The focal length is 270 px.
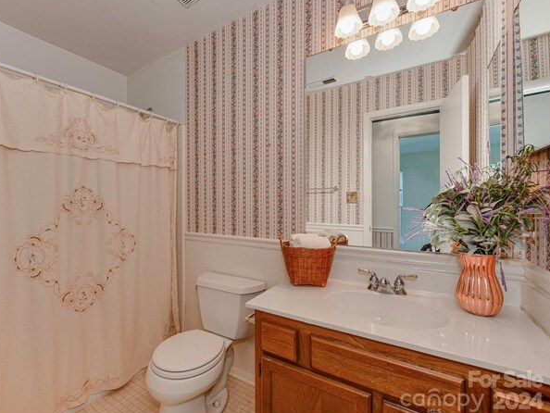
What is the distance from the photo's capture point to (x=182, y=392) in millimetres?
1243

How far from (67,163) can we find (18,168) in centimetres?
22

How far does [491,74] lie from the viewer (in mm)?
1139

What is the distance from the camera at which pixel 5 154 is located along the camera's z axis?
1.25m

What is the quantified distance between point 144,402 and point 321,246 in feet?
4.81

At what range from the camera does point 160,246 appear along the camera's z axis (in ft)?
6.43

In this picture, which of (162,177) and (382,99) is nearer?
(382,99)

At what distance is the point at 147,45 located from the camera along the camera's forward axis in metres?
2.01

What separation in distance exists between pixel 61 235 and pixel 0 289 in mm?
338

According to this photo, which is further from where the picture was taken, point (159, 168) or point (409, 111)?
point (159, 168)

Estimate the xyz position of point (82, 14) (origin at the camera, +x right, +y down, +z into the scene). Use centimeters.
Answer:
(-125, -125, 167)

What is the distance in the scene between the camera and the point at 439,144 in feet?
4.08

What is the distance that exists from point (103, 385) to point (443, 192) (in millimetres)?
2151

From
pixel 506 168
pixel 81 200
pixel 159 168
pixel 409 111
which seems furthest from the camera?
pixel 159 168

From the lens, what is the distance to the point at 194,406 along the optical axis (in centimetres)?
140

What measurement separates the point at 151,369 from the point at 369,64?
1.89m

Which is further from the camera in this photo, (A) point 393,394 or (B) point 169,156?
(B) point 169,156

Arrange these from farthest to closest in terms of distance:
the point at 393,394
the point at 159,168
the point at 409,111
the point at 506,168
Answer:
the point at 159,168 > the point at 409,111 > the point at 506,168 > the point at 393,394

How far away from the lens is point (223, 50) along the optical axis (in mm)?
1837

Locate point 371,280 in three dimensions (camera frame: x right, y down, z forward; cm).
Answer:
(46, 35, 130)

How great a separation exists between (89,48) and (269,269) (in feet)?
7.18

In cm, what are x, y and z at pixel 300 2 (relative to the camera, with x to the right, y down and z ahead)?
(14, -118, 152)

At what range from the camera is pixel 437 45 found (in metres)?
1.22
